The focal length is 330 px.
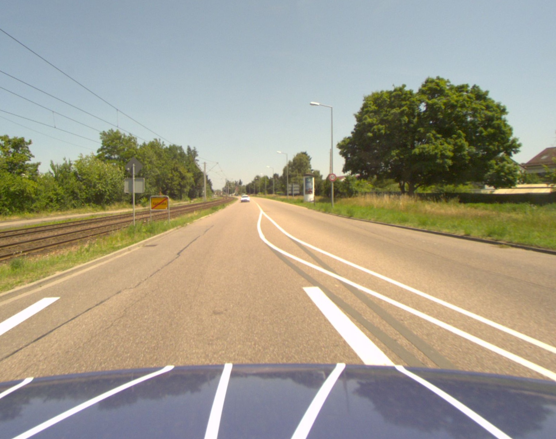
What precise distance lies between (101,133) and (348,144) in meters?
36.7

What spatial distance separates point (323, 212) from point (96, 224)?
16214mm

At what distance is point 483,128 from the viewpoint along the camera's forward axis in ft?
121

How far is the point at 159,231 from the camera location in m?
14.1

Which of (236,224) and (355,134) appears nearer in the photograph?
(236,224)

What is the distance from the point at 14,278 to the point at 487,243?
514 inches

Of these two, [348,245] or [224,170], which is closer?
[348,245]

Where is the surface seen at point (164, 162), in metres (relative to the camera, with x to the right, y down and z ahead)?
(-21.47, -10.63, 59.14)

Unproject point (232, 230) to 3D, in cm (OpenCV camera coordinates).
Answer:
(-224, 51, 1554)

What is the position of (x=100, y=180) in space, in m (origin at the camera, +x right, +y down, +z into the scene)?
(-21.90, -4.69, 37.71)

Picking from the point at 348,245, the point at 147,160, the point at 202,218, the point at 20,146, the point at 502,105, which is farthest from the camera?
the point at 147,160

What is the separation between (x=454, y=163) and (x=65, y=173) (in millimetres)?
44933

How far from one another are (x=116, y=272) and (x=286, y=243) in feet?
18.7

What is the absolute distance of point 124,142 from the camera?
46.2m

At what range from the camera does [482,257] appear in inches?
387

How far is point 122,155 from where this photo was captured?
4613cm

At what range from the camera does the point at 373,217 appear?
1962cm

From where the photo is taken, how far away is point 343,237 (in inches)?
516

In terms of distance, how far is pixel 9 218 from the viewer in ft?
74.6

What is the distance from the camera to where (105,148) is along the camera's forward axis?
4724 cm

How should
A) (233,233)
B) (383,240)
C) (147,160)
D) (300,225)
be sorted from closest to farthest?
(383,240)
(233,233)
(300,225)
(147,160)

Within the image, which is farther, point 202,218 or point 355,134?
point 355,134

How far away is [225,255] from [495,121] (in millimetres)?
37922
